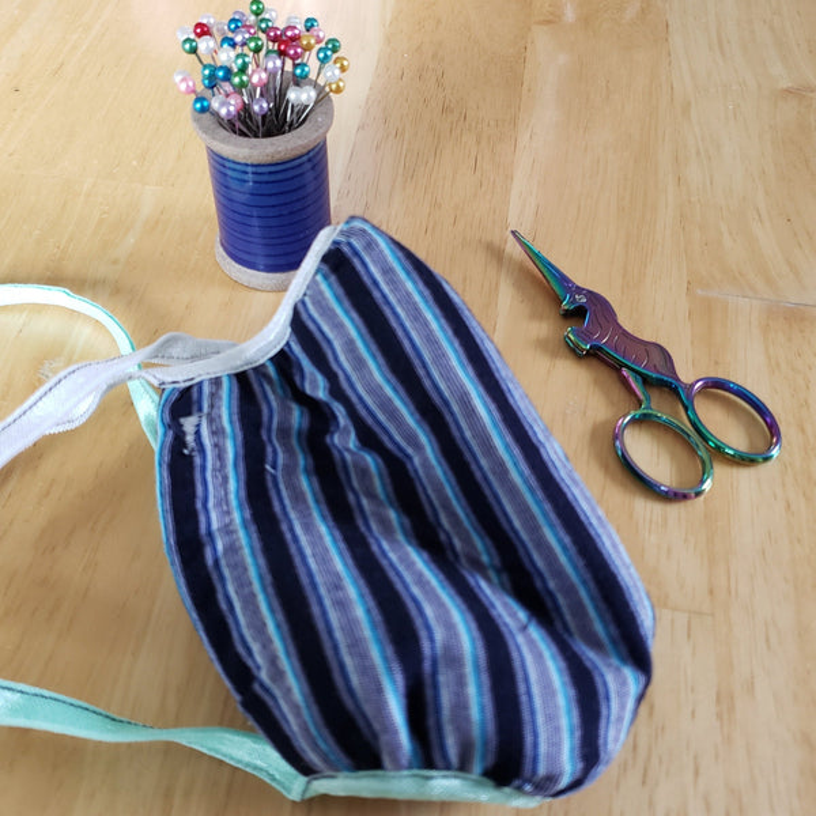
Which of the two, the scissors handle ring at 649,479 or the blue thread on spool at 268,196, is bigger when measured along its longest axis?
blue thread on spool
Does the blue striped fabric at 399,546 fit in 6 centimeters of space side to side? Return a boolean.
False
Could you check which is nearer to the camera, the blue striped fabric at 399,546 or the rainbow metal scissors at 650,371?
blue striped fabric
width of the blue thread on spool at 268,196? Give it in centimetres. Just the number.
3.0
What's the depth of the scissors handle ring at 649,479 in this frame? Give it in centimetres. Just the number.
32.5
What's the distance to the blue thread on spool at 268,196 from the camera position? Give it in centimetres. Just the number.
34.9
